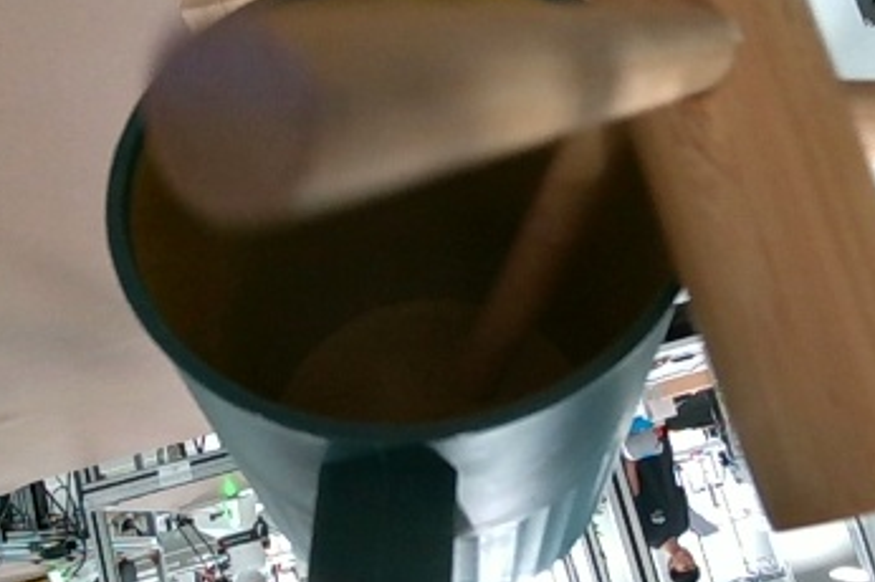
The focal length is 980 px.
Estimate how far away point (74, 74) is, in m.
0.520
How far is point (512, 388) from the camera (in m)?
0.199
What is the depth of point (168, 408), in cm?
145.9
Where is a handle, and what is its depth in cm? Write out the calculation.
Pixel: (840, 398)
Opposite edges: (633, 132), (825, 60)
Size in pixels = √((825 − 633)² + (132 − 60)²) = 205 px
Physical size ≈ 2.5 cm
Depth = focal length × physical size ÷ size in pixels = 980 × 2.5 ÷ 205 = 12.0 cm
